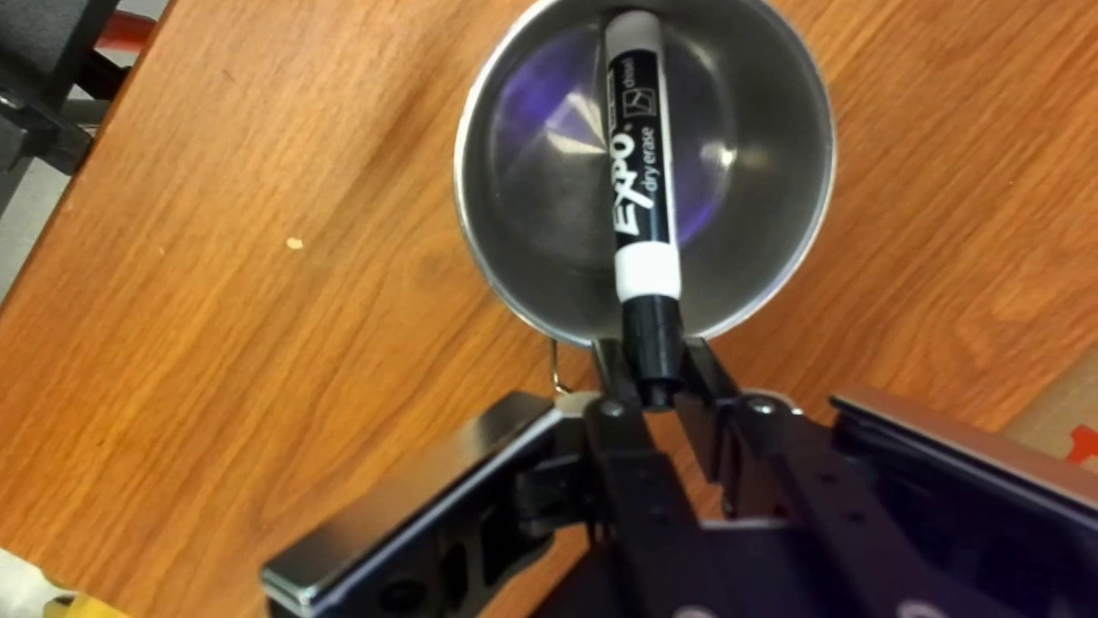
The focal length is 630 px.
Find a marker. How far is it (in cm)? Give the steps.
Position in the image: (639, 172)
Opposite edges: (611, 211), (674, 207)
Size in pixels = sqrt((674 - 611)^2 + (211 - 207)^2) = 63 px
Physical size ≈ 1.7 cm
Depth = focal length * physical size / size in pixels = 630 * 1.7 / 63 = 17.0 cm
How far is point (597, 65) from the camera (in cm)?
20.1
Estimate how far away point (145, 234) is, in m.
0.229
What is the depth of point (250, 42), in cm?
21.0
